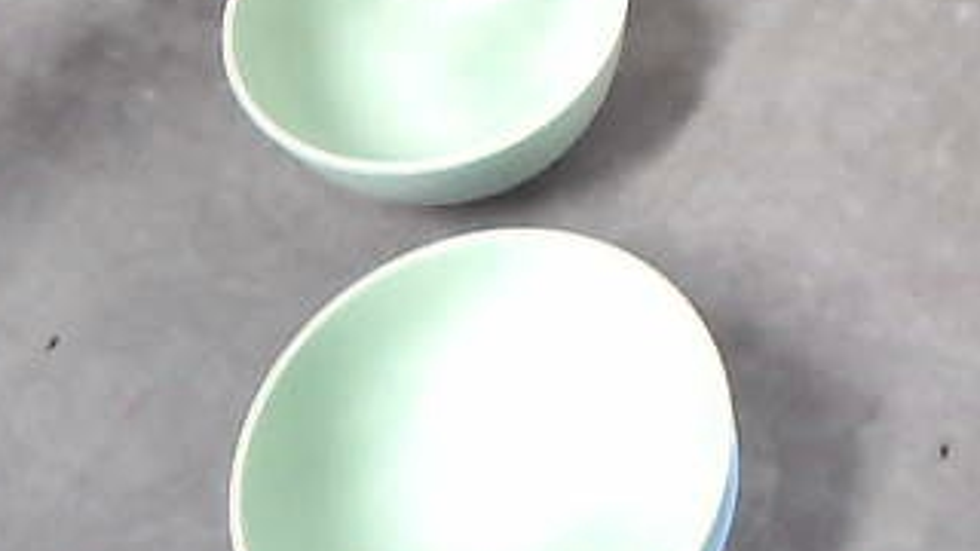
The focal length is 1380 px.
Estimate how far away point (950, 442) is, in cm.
41.5
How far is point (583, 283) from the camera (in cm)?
40.1
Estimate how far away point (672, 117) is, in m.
0.48
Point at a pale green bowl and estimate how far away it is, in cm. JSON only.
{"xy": [421, 32], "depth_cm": 50.1}
